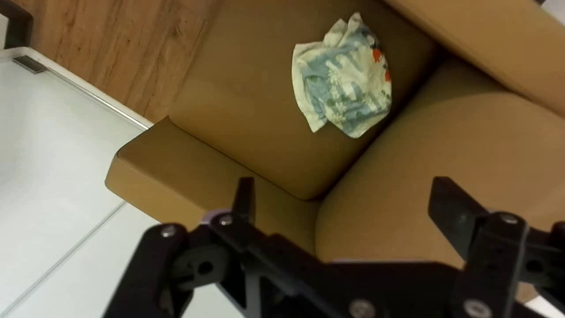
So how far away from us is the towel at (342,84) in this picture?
Approximately 74 cm.
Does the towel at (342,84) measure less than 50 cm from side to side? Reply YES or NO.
YES.
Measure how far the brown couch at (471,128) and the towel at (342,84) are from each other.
Approximately 29 cm.
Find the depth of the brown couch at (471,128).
Approximately 56 cm.
